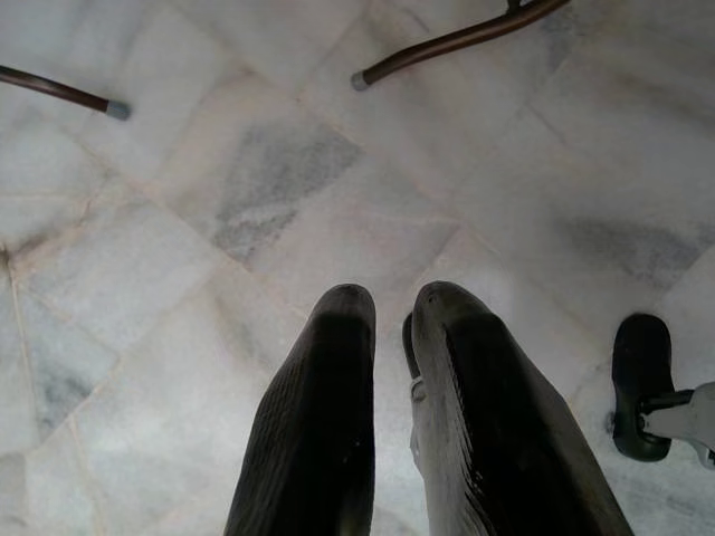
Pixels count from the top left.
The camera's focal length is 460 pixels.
(1) Tell me the distance from the viewpoint to pixel (79, 448).
Solution: 71.6 centimeters
(2) What depth does the camera see the floor at (169, 223) at?
Solution: 72.0 centimeters
(3) Is the separation between pixel (84, 248) and the camera under 100 centimeters?
Solution: yes
(4) Estimate, in the real 3D scene, the distance from pixel (96, 432) to the floor at (169, 223).
Solution: 35.2 centimeters
(5) What's the camera's distance to pixel (215, 466)?
Solution: 69.2 centimeters
